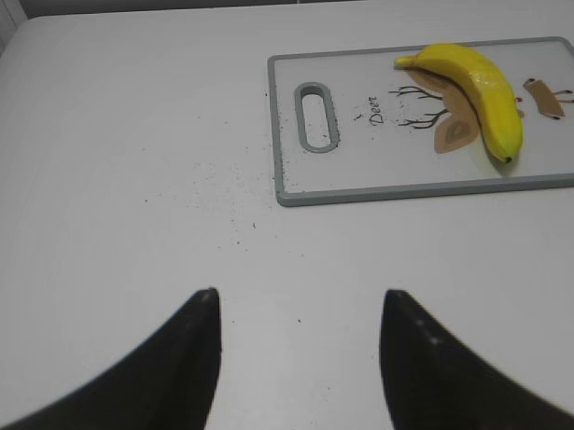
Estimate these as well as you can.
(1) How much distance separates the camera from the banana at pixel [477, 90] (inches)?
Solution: The banana at pixel [477, 90] sits about 17.5 in away.
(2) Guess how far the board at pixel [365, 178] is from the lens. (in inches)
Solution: That's 16.6 in.
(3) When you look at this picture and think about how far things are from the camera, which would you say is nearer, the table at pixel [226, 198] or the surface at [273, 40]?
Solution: The table at pixel [226, 198] is closest.
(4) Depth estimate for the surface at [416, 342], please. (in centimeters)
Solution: Around 9.2 cm.
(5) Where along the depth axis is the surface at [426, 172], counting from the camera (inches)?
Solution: Close to 16.6 in.
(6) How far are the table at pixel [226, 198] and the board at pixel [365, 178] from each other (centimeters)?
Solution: Somewhere around 13.0 cm.
